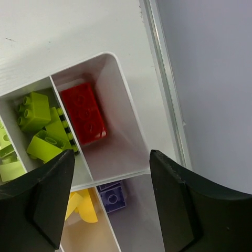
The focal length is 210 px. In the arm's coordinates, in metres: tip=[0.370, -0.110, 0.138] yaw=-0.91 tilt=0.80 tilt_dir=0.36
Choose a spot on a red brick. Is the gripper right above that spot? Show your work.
Red brick: pixel (82, 113)
Spot straight below the gripper: (88, 135)
Error right in the image ≈ -0.006 m
Error up in the image ≈ 0.026 m
Image right, in the arm's axes = (cos(yaw), sin(yaw)) = (cos(-0.91), sin(-0.91)) = (0.614, -0.790)
Image up, in the arm's axes = (-sin(yaw), cos(yaw)) = (0.790, 0.614)
Move = error right × image right + error up × image up = -0.006 × (0.614, -0.790) + 0.026 × (0.790, 0.614) = (0.017, 0.021) m
Target = tip + move = (0.370, -0.110) + (0.017, 0.021) = (0.387, -0.089) m
Length of the move = √(0.017² + 0.021²) = 0.027 m
Lined up (within 0.02 m)? 0.027 ≥ 0.02, so no
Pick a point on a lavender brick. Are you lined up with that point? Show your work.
Lavender brick: pixel (113, 197)
Spot straight below the gripper: (88, 135)
Error right in the image ≈ 0.033 m
Error up in the image ≈ -0.088 m
Image right, in the arm's axes = (cos(yaw), sin(yaw)) = (cos(-0.91), sin(-0.91)) = (0.614, -0.790)
Image up, in the arm's axes = (-sin(yaw), cos(yaw)) = (0.790, 0.614)
Move = error right × image right + error up × image up = 0.033 × (0.614, -0.790) + (-0.088) × (0.790, 0.614) = (-0.049, -0.080) m
Target = tip + move = (0.370, -0.110) + (-0.049, -0.080) = (0.321, -0.190) m
Length of the move = √((-0.049)² + (-0.080)²) = 0.094 m
Lined up (within 0.02 m)? 0.094 ≥ 0.02, so no
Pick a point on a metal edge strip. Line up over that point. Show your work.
Metal edge strip: pixel (165, 78)
Spot straight below the gripper: (88, 135)
Error right in the image ≈ 0.133 m
Error up in the image ≈ 0.074 m
Image right, in the arm's axes = (cos(yaw), sin(yaw)) = (cos(-0.91), sin(-0.91)) = (0.614, -0.790)
Image up, in the arm's axes = (-sin(yaw), cos(yaw)) = (0.790, 0.614)
Move = error right × image right + error up × image up = 0.133 × (0.614, -0.790) + 0.074 × (0.790, 0.614) = (0.140, -0.060) m
Target = tip + move = (0.370, -0.110) + (0.140, -0.060) = (0.510, -0.170) m
Length of the move = √(0.140² + (-0.060)²) = 0.152 m
Lined up before the move (within 0.02 m)? 0.152 ≥ 0.02, so no
